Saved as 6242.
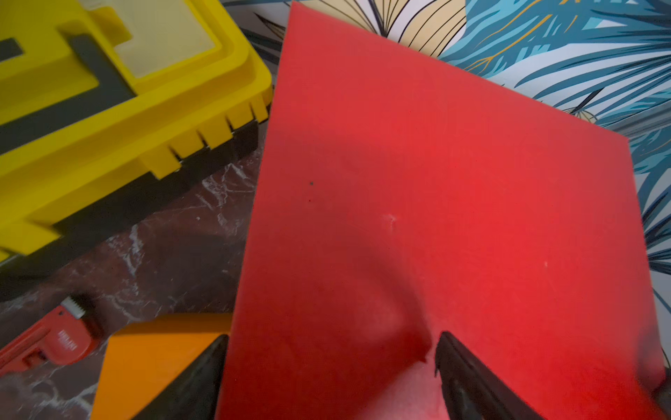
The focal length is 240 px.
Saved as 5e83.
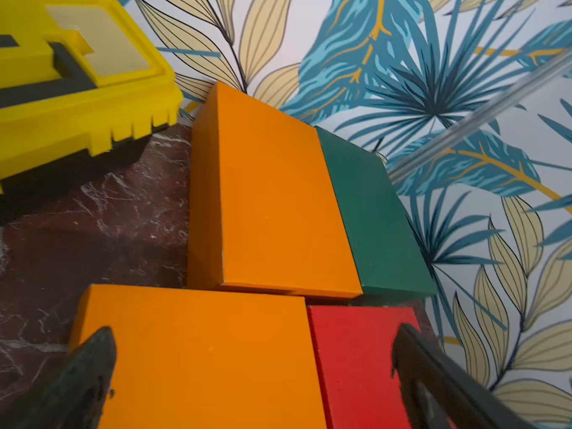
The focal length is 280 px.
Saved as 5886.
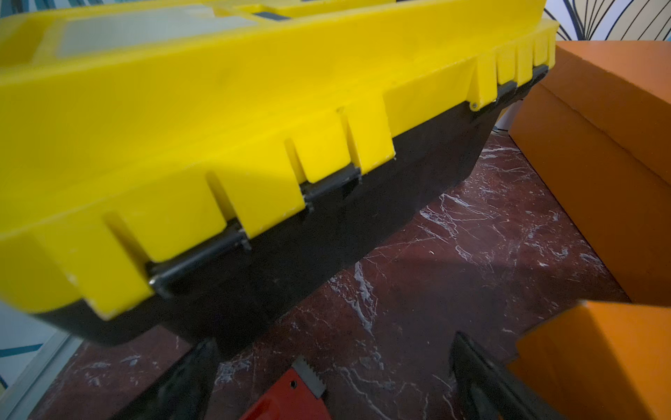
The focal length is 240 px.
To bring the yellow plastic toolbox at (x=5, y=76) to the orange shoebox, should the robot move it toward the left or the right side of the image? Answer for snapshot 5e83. Right.
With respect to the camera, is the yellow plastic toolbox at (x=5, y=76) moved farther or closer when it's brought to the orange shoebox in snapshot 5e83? Farther.
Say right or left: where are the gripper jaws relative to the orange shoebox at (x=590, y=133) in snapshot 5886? Left.
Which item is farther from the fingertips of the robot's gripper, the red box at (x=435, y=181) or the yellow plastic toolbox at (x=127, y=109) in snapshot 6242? The yellow plastic toolbox.
